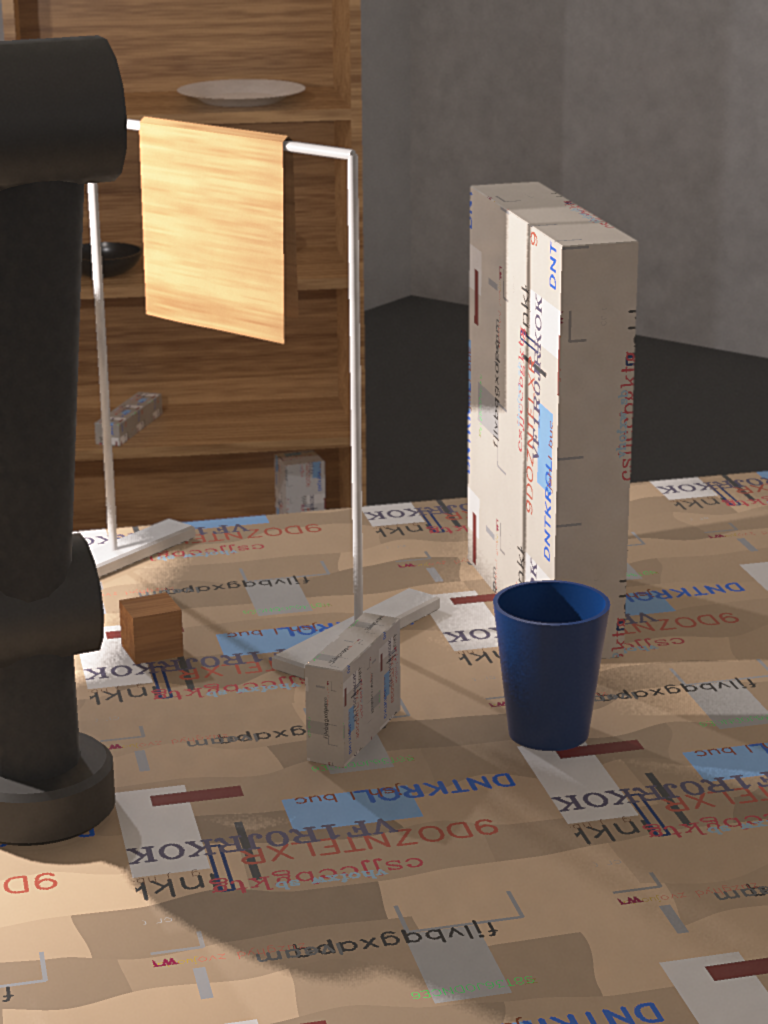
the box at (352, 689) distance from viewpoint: 1.32 m
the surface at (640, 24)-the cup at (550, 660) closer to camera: The cup at (550, 660)
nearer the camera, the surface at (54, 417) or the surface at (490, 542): The surface at (54, 417)
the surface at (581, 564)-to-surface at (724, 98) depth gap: 3.36 m
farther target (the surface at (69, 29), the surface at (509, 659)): The surface at (69, 29)
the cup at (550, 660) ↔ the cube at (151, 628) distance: 0.32 m
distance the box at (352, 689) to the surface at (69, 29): 2.32 m
